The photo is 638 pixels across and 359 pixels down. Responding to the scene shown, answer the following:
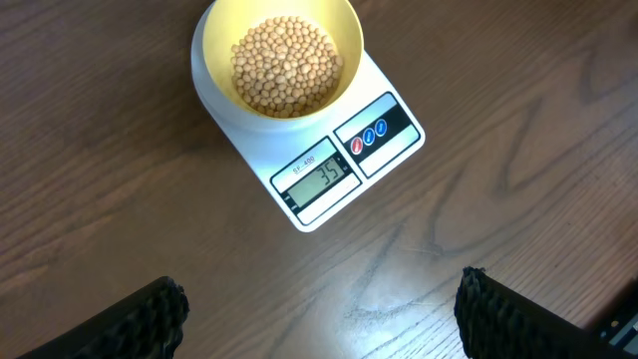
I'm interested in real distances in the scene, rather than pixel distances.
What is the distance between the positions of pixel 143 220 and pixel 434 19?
1.169 ft

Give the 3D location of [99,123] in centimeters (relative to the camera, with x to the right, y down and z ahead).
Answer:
(-21.4, -5.5, 30.8)

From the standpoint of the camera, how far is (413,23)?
1.110ft

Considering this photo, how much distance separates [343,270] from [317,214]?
0.061 metres

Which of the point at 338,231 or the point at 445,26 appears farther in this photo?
the point at 445,26

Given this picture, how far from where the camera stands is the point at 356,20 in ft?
0.800

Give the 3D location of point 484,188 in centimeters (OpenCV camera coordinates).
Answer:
(16.5, 0.9, 32.5)

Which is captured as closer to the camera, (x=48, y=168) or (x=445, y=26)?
(x=48, y=168)

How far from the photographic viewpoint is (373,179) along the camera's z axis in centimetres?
30.3

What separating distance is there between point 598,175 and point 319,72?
1.016 feet

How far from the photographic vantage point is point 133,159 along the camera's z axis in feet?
1.006

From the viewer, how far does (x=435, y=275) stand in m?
0.313

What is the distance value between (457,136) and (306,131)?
0.156m

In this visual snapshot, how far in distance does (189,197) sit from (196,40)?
143mm

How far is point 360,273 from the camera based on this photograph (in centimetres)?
30.9

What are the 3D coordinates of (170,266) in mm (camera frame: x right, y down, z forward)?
(-140, 80, 299)

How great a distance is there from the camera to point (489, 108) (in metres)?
0.335

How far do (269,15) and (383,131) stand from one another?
0.144 m

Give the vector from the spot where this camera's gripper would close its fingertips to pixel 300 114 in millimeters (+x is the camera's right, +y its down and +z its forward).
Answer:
(-17, -89, 178)

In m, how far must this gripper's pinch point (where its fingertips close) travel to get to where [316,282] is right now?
0.219

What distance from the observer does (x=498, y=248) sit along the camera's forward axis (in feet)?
1.050

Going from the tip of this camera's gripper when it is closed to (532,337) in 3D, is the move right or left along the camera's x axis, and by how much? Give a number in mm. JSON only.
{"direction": "right", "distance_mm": 43}

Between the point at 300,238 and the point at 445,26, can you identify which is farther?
the point at 445,26

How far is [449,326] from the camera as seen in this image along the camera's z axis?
309 millimetres

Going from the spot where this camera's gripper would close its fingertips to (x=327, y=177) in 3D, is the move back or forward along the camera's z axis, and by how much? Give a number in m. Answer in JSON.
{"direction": "forward", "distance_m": 0.203}
